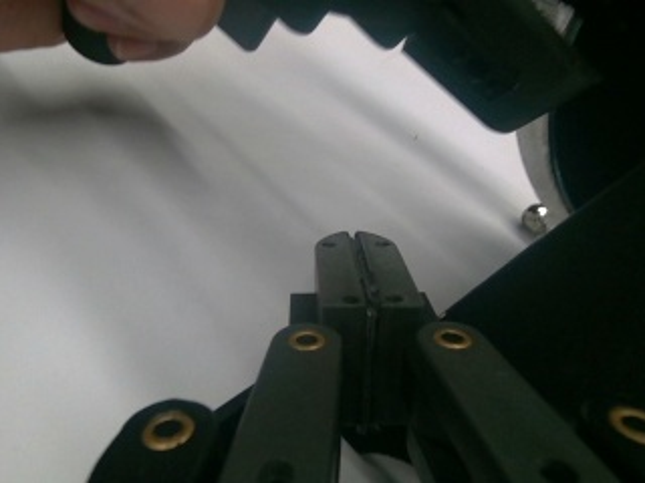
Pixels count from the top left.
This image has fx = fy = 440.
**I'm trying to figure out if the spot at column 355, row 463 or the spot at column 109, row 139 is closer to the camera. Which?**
The spot at column 355, row 463

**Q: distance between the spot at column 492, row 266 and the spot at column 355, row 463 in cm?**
Approximately 9.5 cm

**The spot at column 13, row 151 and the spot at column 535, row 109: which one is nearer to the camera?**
The spot at column 535, row 109

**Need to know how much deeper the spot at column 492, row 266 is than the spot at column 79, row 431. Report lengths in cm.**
Approximately 5.8 cm

